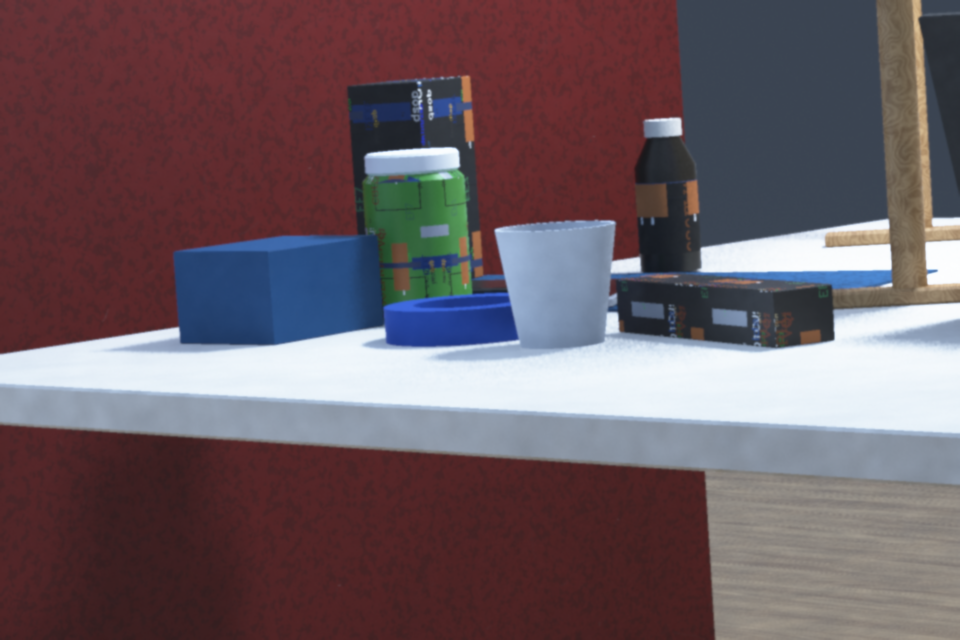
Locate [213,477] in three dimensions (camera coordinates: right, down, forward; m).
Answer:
(-0.232, 0.137, 2.841)

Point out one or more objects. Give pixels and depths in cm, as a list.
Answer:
- bottle [667,201]: 262.0 cm

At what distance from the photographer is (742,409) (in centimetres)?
175.3

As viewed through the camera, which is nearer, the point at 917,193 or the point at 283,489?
the point at 917,193

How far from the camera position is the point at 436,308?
2.208 meters

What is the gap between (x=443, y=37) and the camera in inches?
119.43

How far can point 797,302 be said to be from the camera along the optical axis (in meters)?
2.046

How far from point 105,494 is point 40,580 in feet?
0.318

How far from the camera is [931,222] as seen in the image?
2.792 meters

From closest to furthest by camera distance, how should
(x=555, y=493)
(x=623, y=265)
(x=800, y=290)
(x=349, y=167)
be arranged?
(x=800, y=290) → (x=623, y=265) → (x=349, y=167) → (x=555, y=493)

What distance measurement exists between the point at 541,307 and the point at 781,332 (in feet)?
0.559

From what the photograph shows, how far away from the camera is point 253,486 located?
2.874 m

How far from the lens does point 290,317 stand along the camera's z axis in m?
2.285

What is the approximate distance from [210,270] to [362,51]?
69.3cm

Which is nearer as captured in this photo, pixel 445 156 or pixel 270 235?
pixel 445 156

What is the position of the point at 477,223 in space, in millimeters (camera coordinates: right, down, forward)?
(-2, -80, 2703)

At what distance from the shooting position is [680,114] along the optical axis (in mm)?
3276

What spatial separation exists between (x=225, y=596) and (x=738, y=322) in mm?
903
